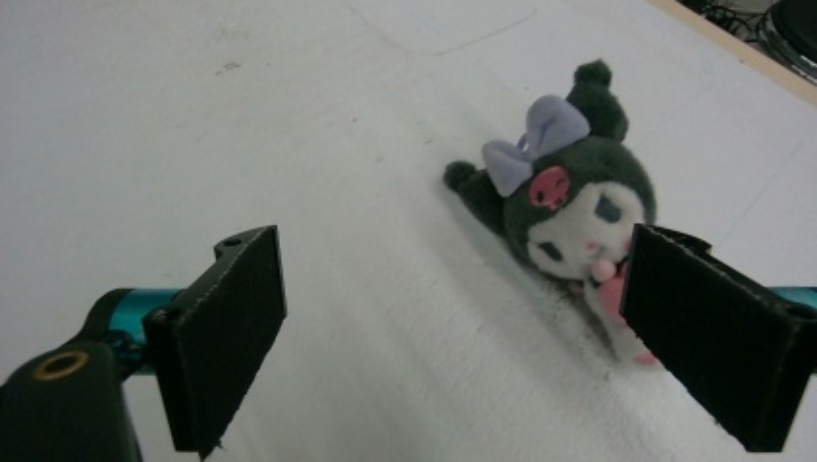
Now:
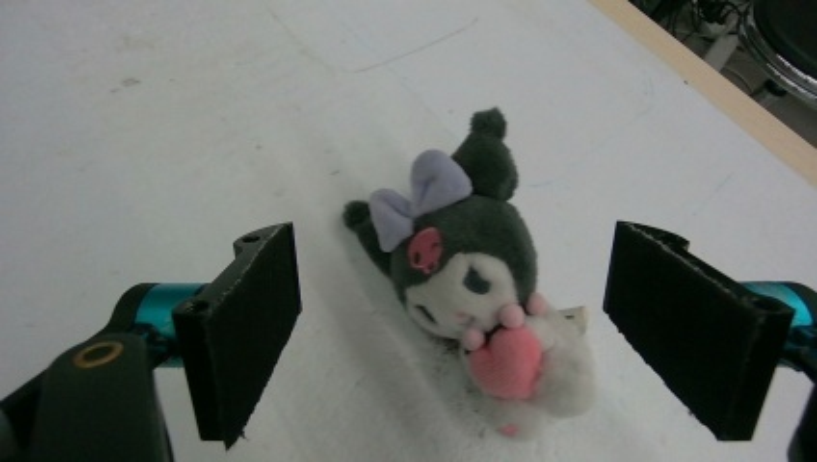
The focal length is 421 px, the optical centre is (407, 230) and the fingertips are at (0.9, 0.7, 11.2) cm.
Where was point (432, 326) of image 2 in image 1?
[555, 265]
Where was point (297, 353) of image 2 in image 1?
[418, 301]
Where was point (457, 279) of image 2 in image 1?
[590, 207]
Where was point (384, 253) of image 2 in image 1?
[499, 200]
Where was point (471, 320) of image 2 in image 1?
[600, 251]
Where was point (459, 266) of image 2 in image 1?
[591, 195]
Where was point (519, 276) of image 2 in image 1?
[646, 205]
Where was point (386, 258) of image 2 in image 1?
[496, 208]
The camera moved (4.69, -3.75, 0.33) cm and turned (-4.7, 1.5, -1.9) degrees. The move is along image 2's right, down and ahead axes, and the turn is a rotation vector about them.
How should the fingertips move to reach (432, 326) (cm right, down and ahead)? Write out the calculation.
Match in image 1: (555, 265)
Lens distortion: small
With the camera's turn undone = (555, 265) rotated by (4.7, -1.5, 1.9) degrees = (542, 235)
Disparity in x = 542 − 432 = 110 px
Pixels from centre = 542 − 407 = 135 px
Depth = (focal length × move right − pixels from centre × move ahead) / disparity = (421 × 4.69 − 135 × 0.33) / 110 = (1974.49 − 44.55) / 110 = 1929.94 / 110 = 17.5 cm
Right of the camera = (x − centre x) × depth / focal length = (432 − 407) × 17.5 / 421 = 1.0 cm
Down from the camera = (y − centre y) × depth / focal length = (326 − 230) × 17.5 / 421 = 4.0 cm
Offset = (right, down, depth) − fingertips = (1.0, 4.0, 17.5) − (0.9, 0.7, 11.2) = (0.1, 3.3, 6.3) cm
Would the fingertips close on that exact spot? no
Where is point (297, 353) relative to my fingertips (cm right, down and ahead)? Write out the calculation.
Match in image 1: (418, 301)
Lens distortion: small
With the camera's turn undone = (418, 301) rotated by (4.7, -1.5, 1.9) degrees = (405, 266)
Disparity in x = 405 − 297 = 108 px
Pixels from centre = 405 − 407 = -2 px
Depth = (focal length × move right − pixels from centre × move ahead) / disparity = (421 × 4.69 − (-2) × 0.33) / 108 = (1974.49 − (-0.66)) / 108 = 1975.15 / 108 = 18.3 cm
Right of the camera = (x − centre x) × depth / focal length = (297 − 407) × 18.3 / 421 = -4.8 cm
Down from the camera = (y − centre y) × depth / focal length = (353 − 230) × 18.3 / 421 = 5.3 cm
Offset = (right, down, depth) − fingertips = (-4.8, 5.3, 18.3) − (0.9, 0.7, 11.2) = (-5.7, 4.6, 7.1) cm
Would the fingertips close on that exact spot? no
